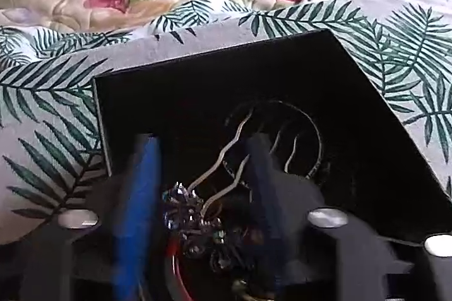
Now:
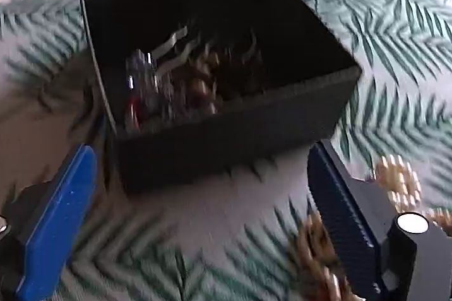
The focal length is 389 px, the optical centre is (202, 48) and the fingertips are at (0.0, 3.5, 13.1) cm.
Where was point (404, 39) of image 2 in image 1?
out of view
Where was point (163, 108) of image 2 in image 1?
[211, 254]
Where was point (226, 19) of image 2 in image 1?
[278, 100]
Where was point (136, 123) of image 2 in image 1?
[179, 281]
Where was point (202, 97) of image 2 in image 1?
[263, 249]
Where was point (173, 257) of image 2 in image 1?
out of view
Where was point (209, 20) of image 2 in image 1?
[258, 103]
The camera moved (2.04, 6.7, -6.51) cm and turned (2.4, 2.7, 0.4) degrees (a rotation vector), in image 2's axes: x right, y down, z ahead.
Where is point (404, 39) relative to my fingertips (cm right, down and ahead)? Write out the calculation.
Match in image 1: out of view, so can't triangulate
Depth ≈ 30.7 cm
Right of the camera ≈ 17.6 cm
Down from the camera ≈ -0.8 cm
From the fingertips = (right, down, depth) - fingertips = (17.6, -0.8, 30.7) - (0.0, 3.5, 13.1) = (17.6, -4.3, 17.6) cm
Is that point where the fingertips would close? no
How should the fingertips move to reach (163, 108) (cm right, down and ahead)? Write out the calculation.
Match in image 1: (211, 254)
Lens distortion: too large to triangulate
Depth ≈ 22.1 cm
Right of the camera = (x - centre x) · depth / focal length = (163 - 202) · 22.1 / 389 = -2.2 cm
Down from the camera = (y - centre y) · depth / focal length = (108 - 48) · 22.1 / 389 = 3.4 cm
From the fingertips = (right, down, depth) - fingertips = (-2.2, 3.4, 22.1) - (0.0, 3.5, 13.1) = (-2.2, -0.1, 9.0) cm
Is that point where the fingertips would close? no
